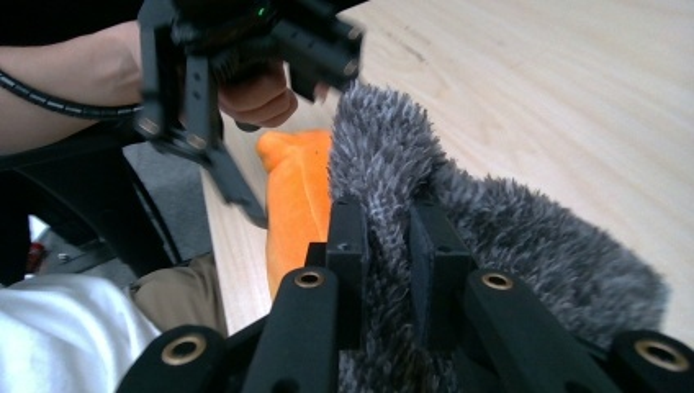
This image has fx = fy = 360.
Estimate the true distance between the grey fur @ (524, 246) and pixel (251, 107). I get 17.2 centimetres.
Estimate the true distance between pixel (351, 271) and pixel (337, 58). I get 13.7 centimetres.
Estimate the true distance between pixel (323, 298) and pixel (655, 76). I get 38.2 centimetres.
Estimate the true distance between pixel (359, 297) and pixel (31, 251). I get 169.8 centimetres.
